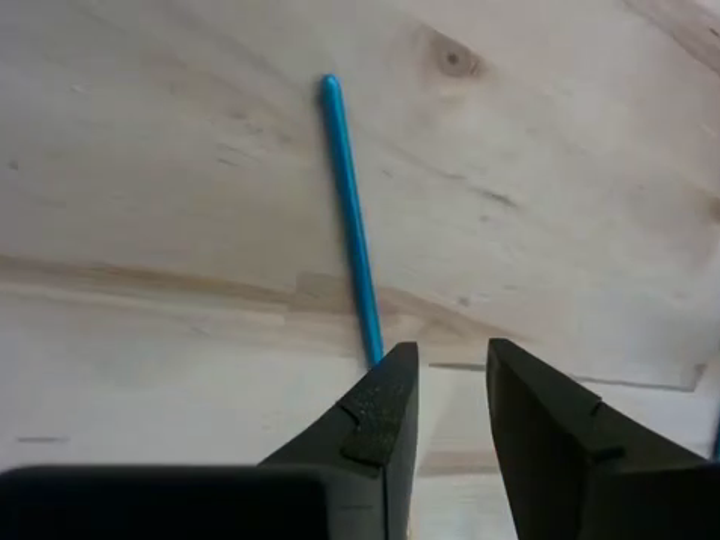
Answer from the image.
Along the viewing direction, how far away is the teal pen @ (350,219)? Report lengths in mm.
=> about 124 mm
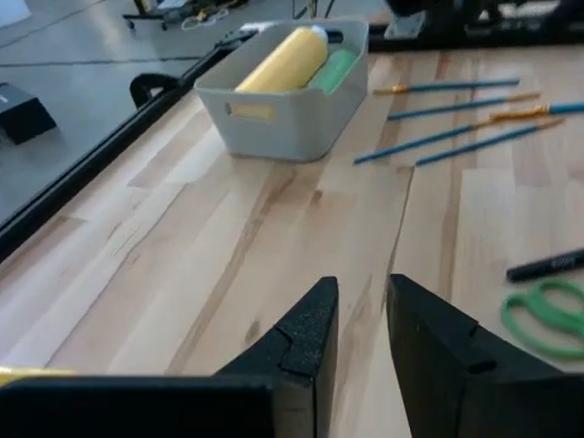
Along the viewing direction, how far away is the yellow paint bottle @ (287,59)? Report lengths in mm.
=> about 424 mm
